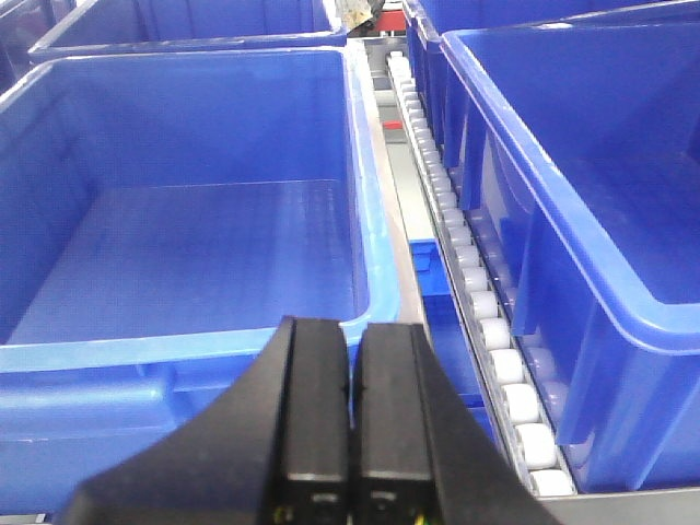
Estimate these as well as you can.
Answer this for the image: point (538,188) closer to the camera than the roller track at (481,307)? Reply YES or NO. YES.
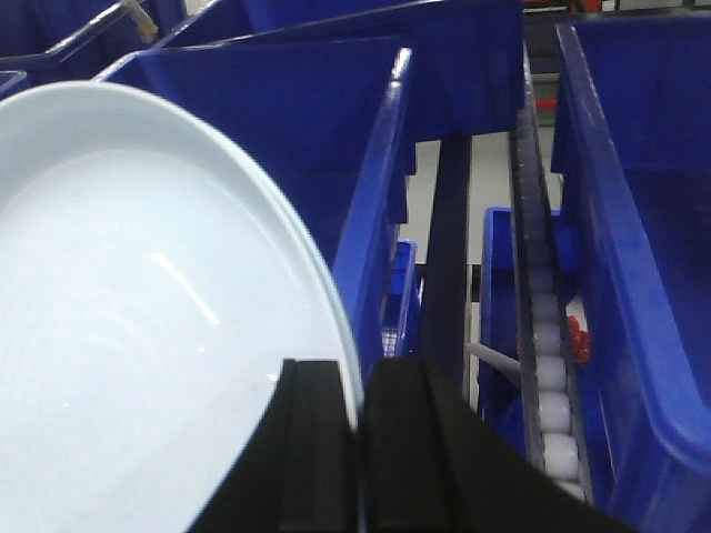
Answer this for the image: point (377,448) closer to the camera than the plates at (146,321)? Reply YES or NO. YES.
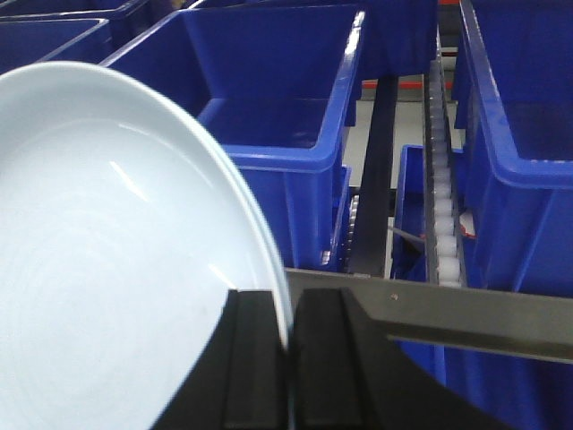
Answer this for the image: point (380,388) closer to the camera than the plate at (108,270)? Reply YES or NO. YES.
